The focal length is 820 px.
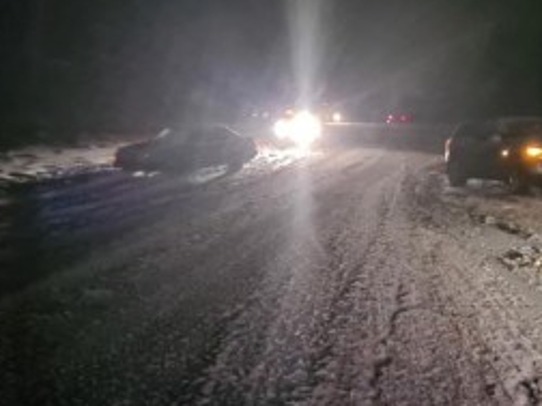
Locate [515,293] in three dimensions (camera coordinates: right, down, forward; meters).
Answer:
(2.10, 0.78, 6.83)

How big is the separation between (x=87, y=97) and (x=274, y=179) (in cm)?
2592

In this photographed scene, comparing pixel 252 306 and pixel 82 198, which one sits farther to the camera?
pixel 82 198

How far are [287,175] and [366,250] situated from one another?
34.2 feet

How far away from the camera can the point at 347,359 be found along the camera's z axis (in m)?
5.19

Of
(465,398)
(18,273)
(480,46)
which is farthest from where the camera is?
(480,46)

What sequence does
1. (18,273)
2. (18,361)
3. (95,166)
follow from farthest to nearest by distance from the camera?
(95,166), (18,273), (18,361)

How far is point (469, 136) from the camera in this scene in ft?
51.7

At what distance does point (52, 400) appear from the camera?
4.73 meters

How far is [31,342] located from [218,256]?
3.18 metres

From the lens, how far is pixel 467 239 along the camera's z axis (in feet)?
31.3

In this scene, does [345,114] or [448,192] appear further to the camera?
[345,114]

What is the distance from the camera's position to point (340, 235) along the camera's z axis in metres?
10.1

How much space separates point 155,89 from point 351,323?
4527 cm

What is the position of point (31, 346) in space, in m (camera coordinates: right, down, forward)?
(-1.55, 0.95, 5.75)

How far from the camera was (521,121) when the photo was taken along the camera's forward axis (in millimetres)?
15669

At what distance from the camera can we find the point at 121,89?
151 feet

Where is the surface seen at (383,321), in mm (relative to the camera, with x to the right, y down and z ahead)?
(840, 883, 6046)

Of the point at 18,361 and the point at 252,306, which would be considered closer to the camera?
the point at 18,361

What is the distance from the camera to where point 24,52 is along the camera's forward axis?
37461mm

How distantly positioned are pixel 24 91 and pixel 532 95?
40.0m

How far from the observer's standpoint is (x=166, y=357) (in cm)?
540

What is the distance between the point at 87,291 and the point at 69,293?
0.14 meters
